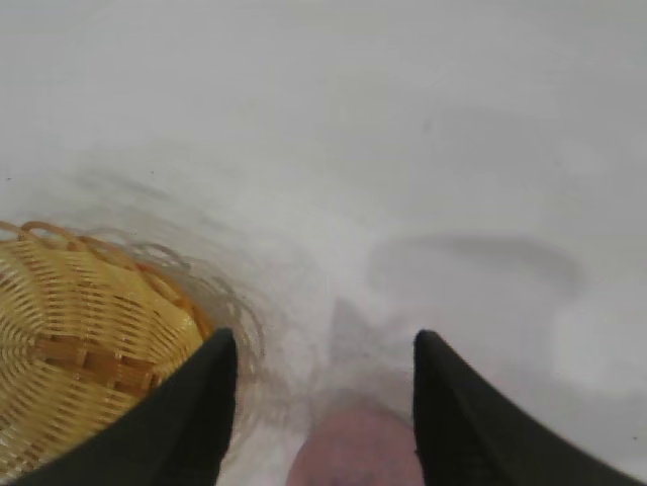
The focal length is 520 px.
[request] does point [624, 257] sit closer to the lens than point [184, 30] does
Reply YES or NO.
[reply] YES
[request] From the viewpoint of this shot, is point [106, 51] under 0.2 metres away? Reply YES or NO.
[reply] NO
[request] How far into the scene is point [118, 84], counting from the camera?
[reply] about 0.283 metres
[request] dist point [343, 230] to point [184, 30]?
[reply] about 0.142 metres
[request] Of point [345, 187] and point [425, 411], which is a longer way from the camera?
[reply] point [345, 187]
[request] Tell me the distance from the viewpoint to point [343, 230].
[reply] about 0.234 metres
[request] Estimate how far point [106, 51] lies from point [425, 411] in the physical scene.
[reply] about 0.268 metres
[request] Please give distance of point [118, 84] from point [624, 257].
[reply] about 0.257 metres
